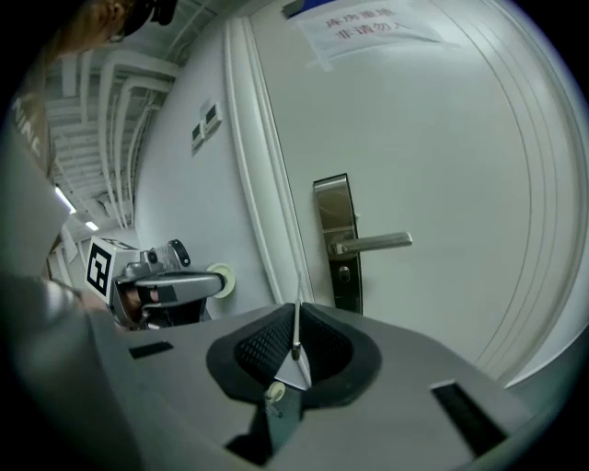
<question>Which of the keyhole at x=342, y=273 and the surface at x=258, y=230 is at the greater distance from the camera?</question>
<answer>The surface at x=258, y=230.</answer>
<question>Measure how far the surface at x=393, y=315 and the keyhole at x=342, y=273 are from each other. Roughly is fine. Spell it out.</question>
<answer>Seventeen centimetres.</answer>
<question>Please tell me the depth of the surface at x=397, y=124 as seen from the camera. Roughly is fine. Spell it out.</question>
<answer>Seventeen centimetres.</answer>
<question>Pick the farther one: the lock plate at x=334, y=237 or the surface at x=330, y=285.</question>
<answer>The surface at x=330, y=285.</answer>
<question>As seen in the photo, which lies farther from the camera: the surface at x=273, y=153 or the surface at x=366, y=206?</question>
<answer>The surface at x=273, y=153.</answer>
<question>How much distance separates the camera from the surface at x=393, y=315? Roughly is fine. Spell it out.</question>
<answer>Twenty-six centimetres.</answer>
